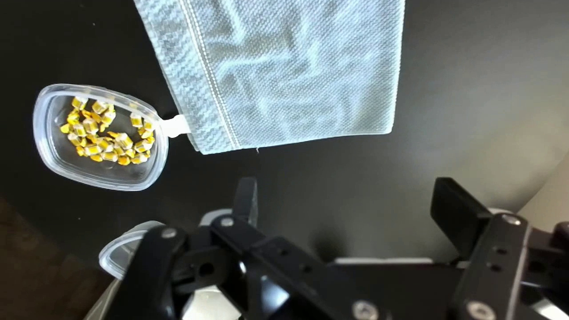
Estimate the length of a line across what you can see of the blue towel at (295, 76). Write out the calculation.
Real size ≈ 33.9 cm
Opposite edges: (165, 76), (398, 76)
Size in the image = 398 - 165 = 233 px
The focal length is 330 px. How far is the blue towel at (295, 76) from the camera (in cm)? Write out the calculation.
Depth = focal length * real size / size in the image = 330 * 33.9 / 233 = 48.0 cm
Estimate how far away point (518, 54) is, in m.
0.482
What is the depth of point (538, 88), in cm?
52.2
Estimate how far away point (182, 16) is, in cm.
41.5
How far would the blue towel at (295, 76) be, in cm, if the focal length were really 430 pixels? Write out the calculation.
Depth = focal length * real size / size in the image = 430 * 33.9 / 233 = 62.6 cm
